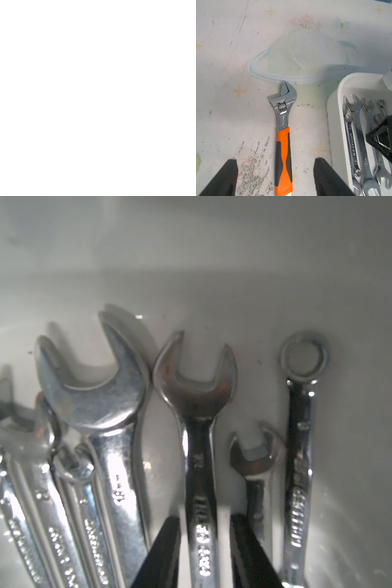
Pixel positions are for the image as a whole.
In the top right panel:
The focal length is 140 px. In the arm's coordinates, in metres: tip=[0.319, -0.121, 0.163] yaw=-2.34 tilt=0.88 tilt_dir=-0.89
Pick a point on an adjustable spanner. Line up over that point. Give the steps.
Adjustable spanner: pixel (283, 113)
Going straight down, the gripper lands at: (262, 150)
Offset right in the picture: about 0.036 m
Offset up in the picture: about 0.060 m
Picture right, in the arm's axes = (cos(yaw), sin(yaw)) = (cos(-2.34), sin(-2.34)) = (-0.696, -0.718)
Picture up, in the arm's axes = (-sin(yaw), cos(yaw)) = (0.718, -0.696)
Move = offset right * picture right + offset up * picture up = 0.036 * (-0.696, -0.718) + 0.060 * (0.718, -0.696) = (0.018, -0.068) m
Target = tip + move = (0.319, -0.121) + (0.018, -0.068) = (0.337, -0.189) m
Length of the move = sqrt(0.018^2 + (-0.068)^2) = 0.070 m
Lined up before moving (within 0.02 m)? 0.070 >= 0.02, so no
